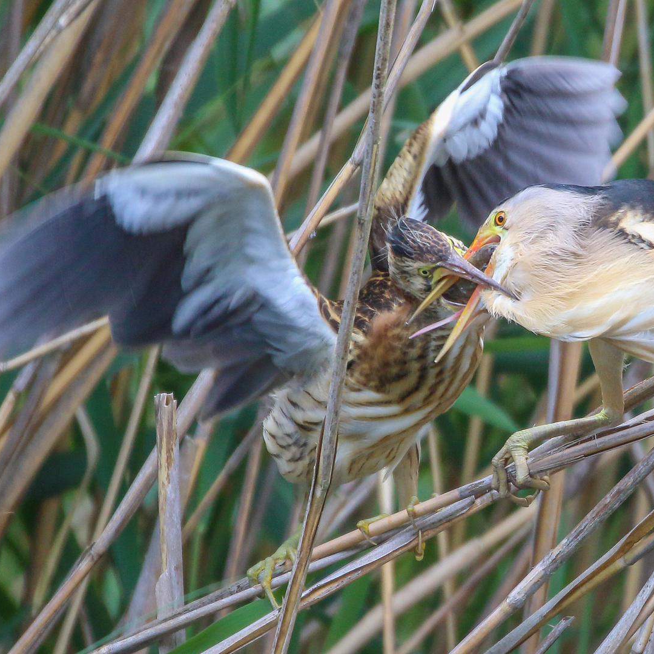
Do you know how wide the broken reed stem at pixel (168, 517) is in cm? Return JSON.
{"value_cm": 1.6}
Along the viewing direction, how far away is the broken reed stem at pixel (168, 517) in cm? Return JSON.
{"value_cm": 102.5}
